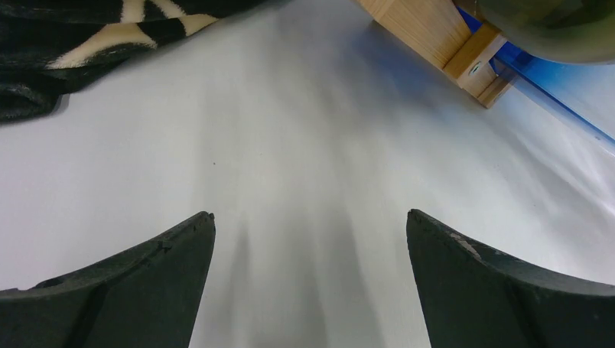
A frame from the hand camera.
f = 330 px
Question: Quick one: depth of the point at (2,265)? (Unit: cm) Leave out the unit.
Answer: 19.0

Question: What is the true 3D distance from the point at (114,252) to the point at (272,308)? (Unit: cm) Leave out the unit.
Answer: 9.9

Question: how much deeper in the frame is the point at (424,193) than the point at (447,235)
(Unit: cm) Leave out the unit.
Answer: 10.3

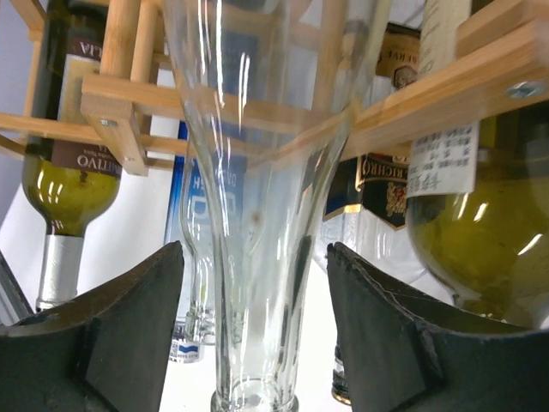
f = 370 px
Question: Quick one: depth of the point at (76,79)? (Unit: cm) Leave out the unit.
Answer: 27.1

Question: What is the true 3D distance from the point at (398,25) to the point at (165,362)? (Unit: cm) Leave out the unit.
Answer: 22.6

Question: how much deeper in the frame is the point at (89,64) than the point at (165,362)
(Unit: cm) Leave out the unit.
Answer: 15.5

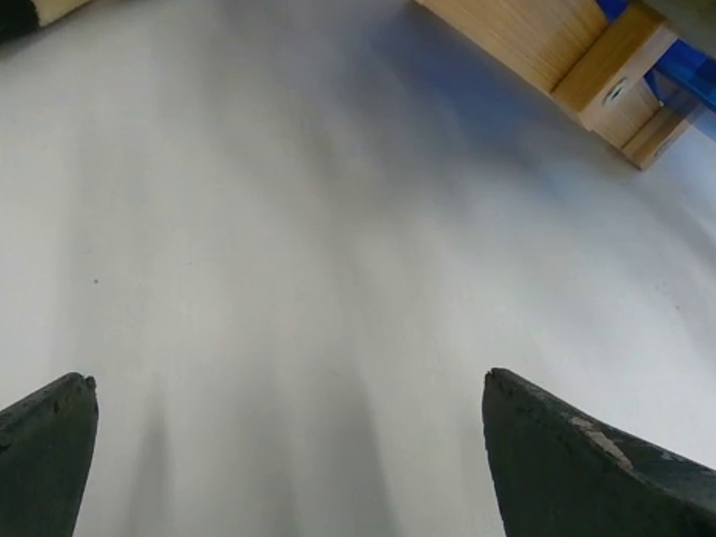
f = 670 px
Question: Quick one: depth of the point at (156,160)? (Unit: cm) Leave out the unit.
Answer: 24.4

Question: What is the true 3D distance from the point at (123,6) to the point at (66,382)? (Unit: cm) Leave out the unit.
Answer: 21.3

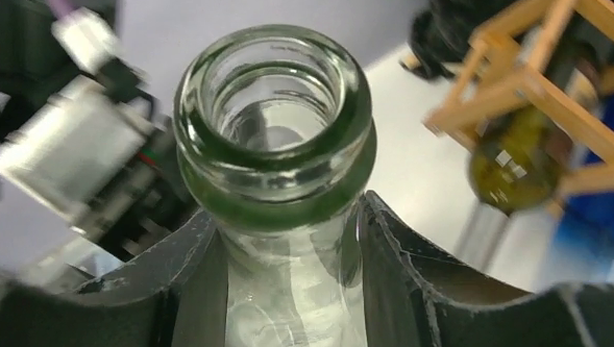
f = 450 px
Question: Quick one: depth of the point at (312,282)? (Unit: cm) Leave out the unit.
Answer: 13.4

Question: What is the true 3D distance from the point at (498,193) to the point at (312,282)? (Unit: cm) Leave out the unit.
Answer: 26.8

